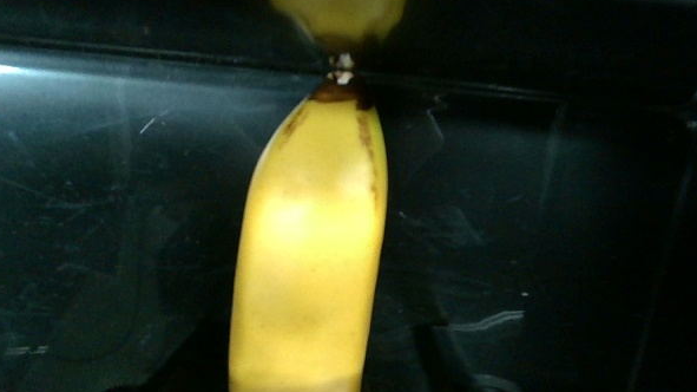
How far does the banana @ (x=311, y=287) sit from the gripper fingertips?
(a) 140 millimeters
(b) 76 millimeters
(b) 76 millimeters
